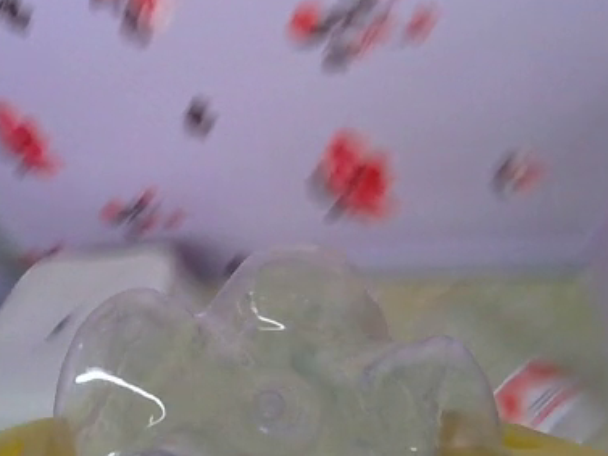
What distance separates the surface at [213, 152] from the camera?
Estimated at 68.3 centimeters.
What distance separates the surface at [91, 99] from the camera?
Estimated at 67.3 centimeters.
What distance separates the surface at [374, 294] from the camera?
Estimated at 69.1 centimeters.
